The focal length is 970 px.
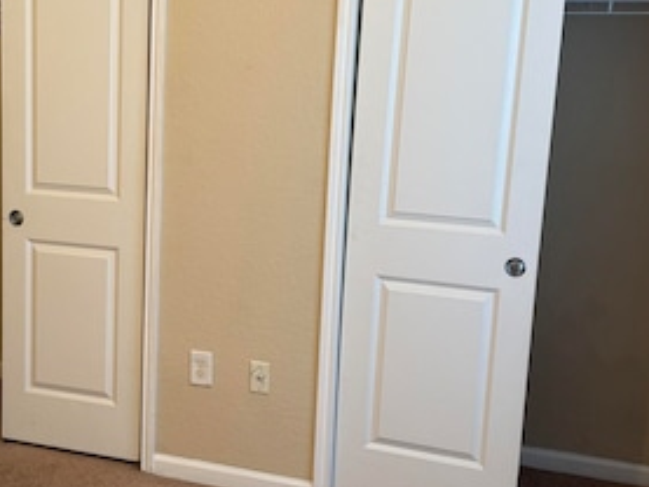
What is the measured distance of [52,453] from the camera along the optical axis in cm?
366

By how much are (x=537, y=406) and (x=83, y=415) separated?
1764mm

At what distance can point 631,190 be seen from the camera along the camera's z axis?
3732 millimetres

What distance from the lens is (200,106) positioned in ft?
10.9

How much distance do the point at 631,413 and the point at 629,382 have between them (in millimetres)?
118

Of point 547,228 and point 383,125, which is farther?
point 547,228

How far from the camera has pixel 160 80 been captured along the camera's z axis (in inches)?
131

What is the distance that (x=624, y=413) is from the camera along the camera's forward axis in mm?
3873

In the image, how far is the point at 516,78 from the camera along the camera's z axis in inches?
122

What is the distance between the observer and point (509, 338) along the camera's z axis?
3.24 m

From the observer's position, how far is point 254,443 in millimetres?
3451

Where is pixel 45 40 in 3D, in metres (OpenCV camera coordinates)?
(-1.02, -0.74, 3.43)

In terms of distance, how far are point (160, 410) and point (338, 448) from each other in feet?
2.16

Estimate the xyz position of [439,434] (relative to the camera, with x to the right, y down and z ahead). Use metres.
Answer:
(0.37, 0.63, 3.34)

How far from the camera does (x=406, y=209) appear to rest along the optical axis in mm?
3251

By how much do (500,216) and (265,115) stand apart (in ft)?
2.69

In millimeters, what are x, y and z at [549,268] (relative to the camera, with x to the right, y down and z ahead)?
(831, 93, 3861)

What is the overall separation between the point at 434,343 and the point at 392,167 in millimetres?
596

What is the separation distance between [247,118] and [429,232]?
71cm

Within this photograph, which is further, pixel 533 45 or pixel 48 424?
pixel 48 424
